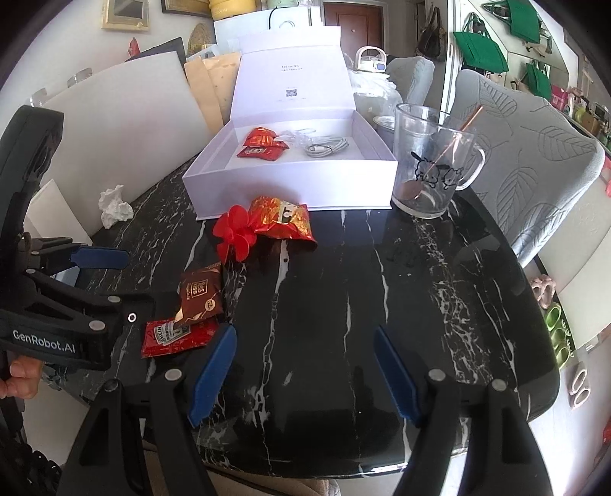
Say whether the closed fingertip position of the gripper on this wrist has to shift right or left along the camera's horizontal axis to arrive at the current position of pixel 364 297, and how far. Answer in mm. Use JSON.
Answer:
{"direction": "right", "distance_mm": 46}

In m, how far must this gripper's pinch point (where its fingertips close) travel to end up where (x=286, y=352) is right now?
0.039

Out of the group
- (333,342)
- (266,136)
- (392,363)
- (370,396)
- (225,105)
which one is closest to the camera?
(392,363)

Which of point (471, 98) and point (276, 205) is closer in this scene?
point (276, 205)

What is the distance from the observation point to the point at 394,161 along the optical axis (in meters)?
0.203

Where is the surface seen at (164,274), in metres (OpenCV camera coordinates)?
(-0.140, 0.010, 0.208)

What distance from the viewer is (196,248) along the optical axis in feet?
0.744

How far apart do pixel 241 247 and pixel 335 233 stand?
92mm

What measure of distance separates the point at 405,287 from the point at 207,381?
0.164 meters

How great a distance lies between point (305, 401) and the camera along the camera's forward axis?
133mm

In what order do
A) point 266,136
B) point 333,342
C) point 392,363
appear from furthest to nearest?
1. point 266,136
2. point 333,342
3. point 392,363

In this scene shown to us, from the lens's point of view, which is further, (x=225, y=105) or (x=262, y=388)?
(x=225, y=105)

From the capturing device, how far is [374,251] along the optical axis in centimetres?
20.9

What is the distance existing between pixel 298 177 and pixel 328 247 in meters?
0.076

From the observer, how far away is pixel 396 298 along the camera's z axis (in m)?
0.177

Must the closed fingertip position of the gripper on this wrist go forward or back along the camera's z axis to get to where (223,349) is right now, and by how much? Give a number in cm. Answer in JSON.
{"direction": "back", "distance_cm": 3.5}

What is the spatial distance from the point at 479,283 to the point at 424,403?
0.174 m

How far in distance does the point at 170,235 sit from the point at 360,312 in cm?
22.5

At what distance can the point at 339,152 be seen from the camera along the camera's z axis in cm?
33.6

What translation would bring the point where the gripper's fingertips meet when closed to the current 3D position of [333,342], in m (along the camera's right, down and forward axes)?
(0.020, 0.019, 0.029)

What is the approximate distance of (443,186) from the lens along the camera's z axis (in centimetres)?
19.1

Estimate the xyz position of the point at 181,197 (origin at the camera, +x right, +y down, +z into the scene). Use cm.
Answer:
(-17.6, -9.6, 29.6)

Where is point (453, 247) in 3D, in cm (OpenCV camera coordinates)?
(15.4, -1.7, 20.6)

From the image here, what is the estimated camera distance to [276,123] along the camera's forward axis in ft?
1.192

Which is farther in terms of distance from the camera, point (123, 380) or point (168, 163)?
point (168, 163)

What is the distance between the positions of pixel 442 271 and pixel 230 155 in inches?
13.83

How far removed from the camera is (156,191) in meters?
0.323
